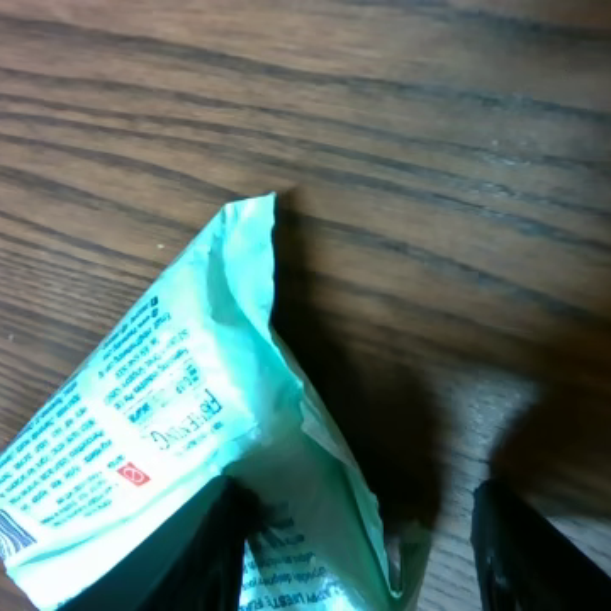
Q1. How far left/right must the TCP travel to sit in line with the crinkly green packet? Reply in plain English.
A1. The horizontal offset in the image from the tool tip to the crinkly green packet is 1.2 inches to the left.

Q2. Per the end effector's camera, does it need to go up or down to point at the crinkly green packet? Reply in plain English.
A2. From the wrist cam's viewpoint, getting the tool on the crinkly green packet means going up.

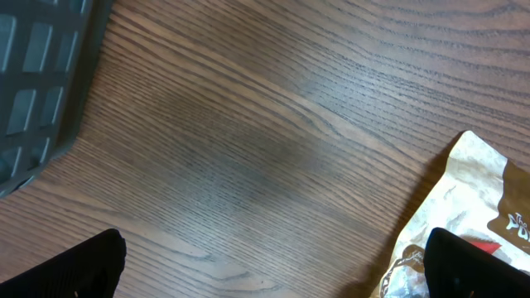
Q3. How far left/right must the TCP travel to sit in line with the beige bag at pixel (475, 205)? Reply in plain English.
A3. The horizontal offset in the image from the tool tip to the beige bag is 5.9 inches to the right.

